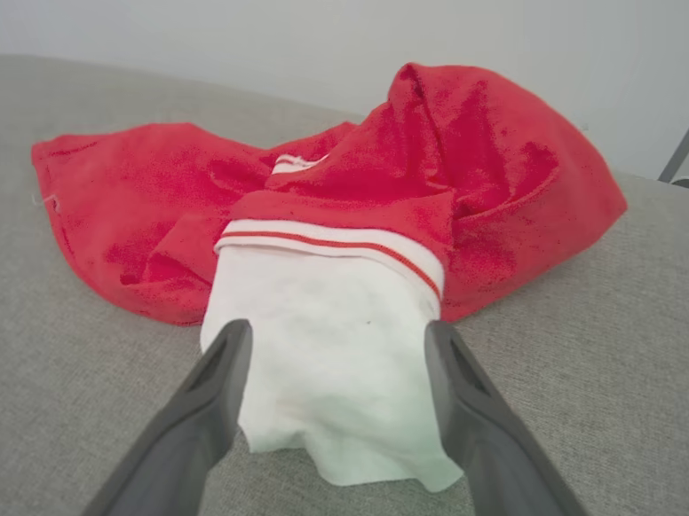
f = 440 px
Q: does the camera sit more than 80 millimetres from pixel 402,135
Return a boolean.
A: true
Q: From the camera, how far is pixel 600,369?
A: 202 millimetres
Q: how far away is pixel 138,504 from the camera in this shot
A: 62 millimetres
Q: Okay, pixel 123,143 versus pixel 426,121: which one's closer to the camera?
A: pixel 426,121
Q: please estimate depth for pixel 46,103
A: 375 millimetres
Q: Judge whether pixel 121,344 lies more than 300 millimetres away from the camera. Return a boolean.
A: false
